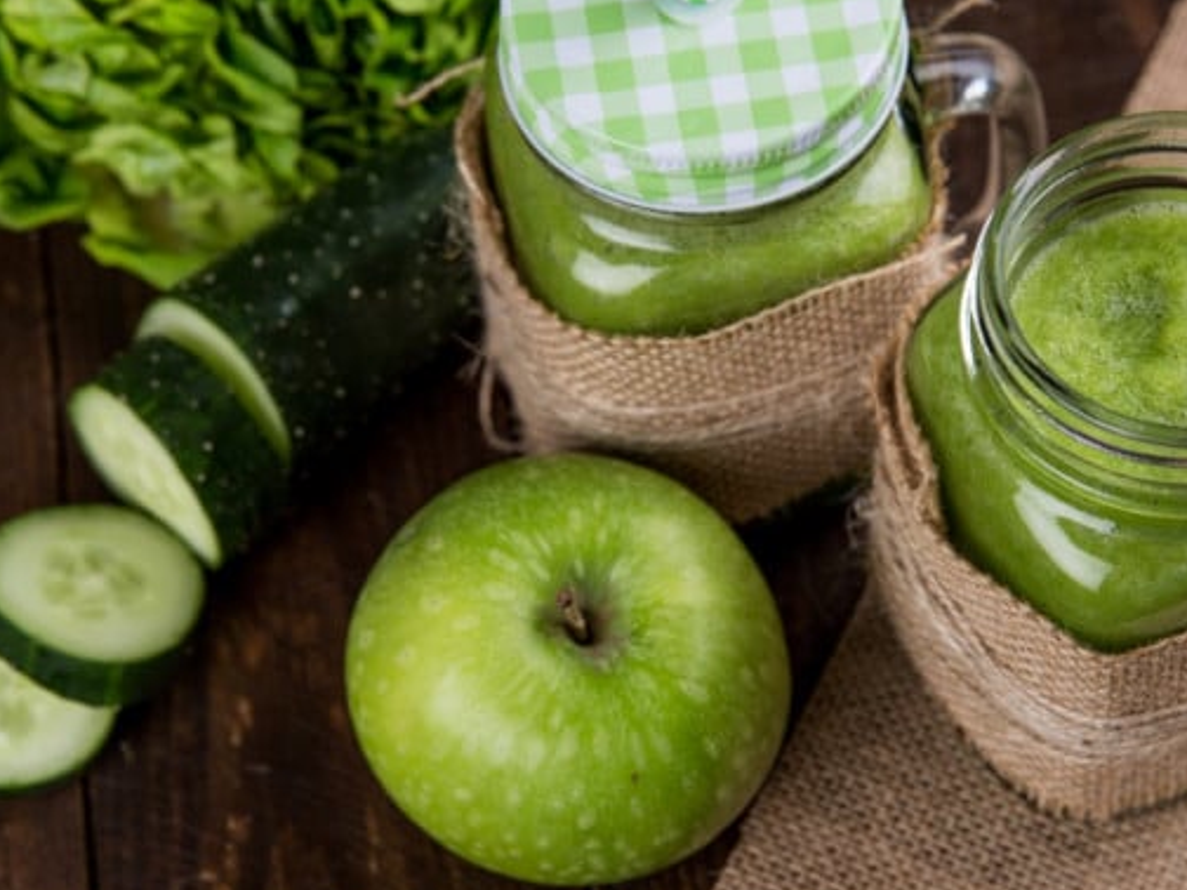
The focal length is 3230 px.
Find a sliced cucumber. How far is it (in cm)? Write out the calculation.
Pixel: (333, 300)
Edge pixels: (234, 389), (458, 187)
Span in pixels = sqrt((458 - 234)^2 + (389 - 187)^2) = 302 px
Real span ≈ 6.3 cm
Distance = focal length * real span / span in pixels = 3230 * 6.3 / 302 = 67.4 cm
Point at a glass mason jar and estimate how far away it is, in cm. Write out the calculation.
Pixel: (721, 100)
Edge pixels: (491, 161), (999, 43)
Span in pixels = sqrt((999 - 491)^2 + (161 - 43)^2) = 522 px
Real span ≈ 9.4 cm
Distance = focal length * real span / span in pixels = 3230 * 9.4 / 522 = 58.2 cm
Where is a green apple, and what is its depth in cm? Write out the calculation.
Pixel: (566, 669)
Edge pixels: (359, 599), (778, 740)
Span in pixels = sqrt((778 - 359)^2 + (740 - 599)^2) = 442 px
Real span ≈ 8.3 cm
Distance = focal length * real span / span in pixels = 3230 * 8.3 / 442 = 60.7 cm
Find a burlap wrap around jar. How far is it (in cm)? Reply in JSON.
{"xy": [1093, 693], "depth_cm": 58.0}
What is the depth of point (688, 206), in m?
0.570
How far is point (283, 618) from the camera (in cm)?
68.1
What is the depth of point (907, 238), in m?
0.604
